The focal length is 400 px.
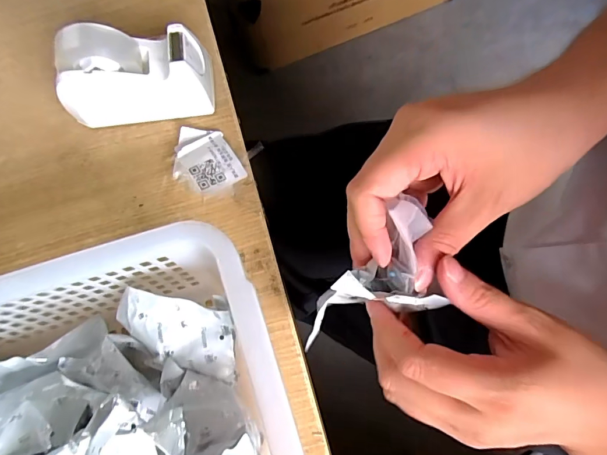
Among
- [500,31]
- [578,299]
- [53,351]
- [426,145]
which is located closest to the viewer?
[426,145]

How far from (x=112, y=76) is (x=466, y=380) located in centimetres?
31.0

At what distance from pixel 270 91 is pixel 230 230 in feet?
3.025

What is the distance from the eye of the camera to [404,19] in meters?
1.401

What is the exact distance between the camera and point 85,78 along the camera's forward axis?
0.290 meters

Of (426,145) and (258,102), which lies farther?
(258,102)

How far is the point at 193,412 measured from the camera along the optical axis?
232mm

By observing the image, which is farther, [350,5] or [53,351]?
[350,5]

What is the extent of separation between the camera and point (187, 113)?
33.3 cm

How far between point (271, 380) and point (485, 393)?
11.3 cm

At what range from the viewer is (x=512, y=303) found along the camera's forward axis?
0.761 ft

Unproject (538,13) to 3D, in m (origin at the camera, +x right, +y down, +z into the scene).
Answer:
(0.824, -0.753, 1.391)

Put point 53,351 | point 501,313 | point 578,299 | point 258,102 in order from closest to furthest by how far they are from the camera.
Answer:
point 501,313, point 53,351, point 578,299, point 258,102

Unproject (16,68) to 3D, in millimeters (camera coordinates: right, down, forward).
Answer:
(-257, -143, 355)

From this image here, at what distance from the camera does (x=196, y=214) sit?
32.3 cm

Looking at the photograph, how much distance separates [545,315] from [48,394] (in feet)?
1.032

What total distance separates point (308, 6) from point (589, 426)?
1161mm

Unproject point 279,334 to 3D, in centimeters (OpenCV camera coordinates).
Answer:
(-1.8, 8.2, 30.6)

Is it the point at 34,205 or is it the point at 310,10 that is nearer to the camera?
the point at 34,205

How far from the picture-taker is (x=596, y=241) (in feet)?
0.996

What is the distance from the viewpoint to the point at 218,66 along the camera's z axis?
1.137 feet

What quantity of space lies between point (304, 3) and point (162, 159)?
95.5cm

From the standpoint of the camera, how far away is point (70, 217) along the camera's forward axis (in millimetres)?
324
